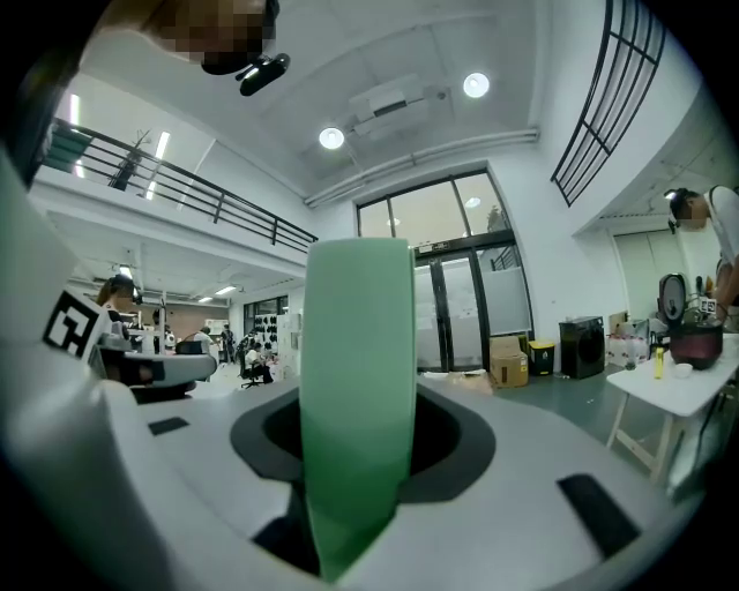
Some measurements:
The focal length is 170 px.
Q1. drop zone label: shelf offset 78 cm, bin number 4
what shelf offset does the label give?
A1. the label gives a shelf offset of 78 cm.

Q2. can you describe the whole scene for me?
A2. it's a fisheye view from a gripper inside a tall white room with round ceiling lights, black railings up above and glass doors at the back. a smooth green object stands upright in the middle, with people and equipment off to the left. on the right someone leans over a white table with a dark red and black pot on it.

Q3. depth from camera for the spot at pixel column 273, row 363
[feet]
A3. 13.9 feet

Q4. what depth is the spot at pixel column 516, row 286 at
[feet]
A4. 8.7 feet

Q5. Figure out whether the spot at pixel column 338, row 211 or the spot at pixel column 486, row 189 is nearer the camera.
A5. The spot at pixel column 486, row 189

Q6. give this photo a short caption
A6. a gripper's-eye view of a bright, high-ceilinged workspace with a green object front and center.

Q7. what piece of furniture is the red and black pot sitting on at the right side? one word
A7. table

